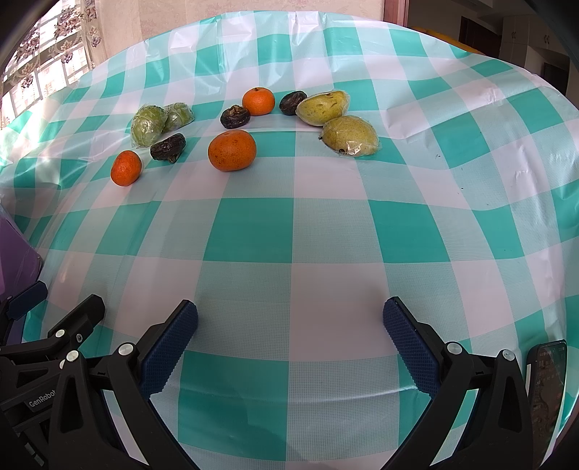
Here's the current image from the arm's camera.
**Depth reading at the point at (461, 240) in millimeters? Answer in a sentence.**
The point at (461, 240) sits about 141 mm away.

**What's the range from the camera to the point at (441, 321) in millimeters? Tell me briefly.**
Depth: 106 mm.

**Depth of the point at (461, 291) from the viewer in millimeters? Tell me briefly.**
116 mm, roughly.

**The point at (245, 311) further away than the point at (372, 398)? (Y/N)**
Y.

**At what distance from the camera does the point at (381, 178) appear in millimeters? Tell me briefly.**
About 181 mm from the camera.

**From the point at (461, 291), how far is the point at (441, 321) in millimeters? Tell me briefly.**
Looks like 30 mm.

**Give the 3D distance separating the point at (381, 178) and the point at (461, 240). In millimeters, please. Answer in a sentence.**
It's about 89 mm.

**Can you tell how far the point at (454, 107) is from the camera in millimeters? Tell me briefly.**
Around 171 mm.

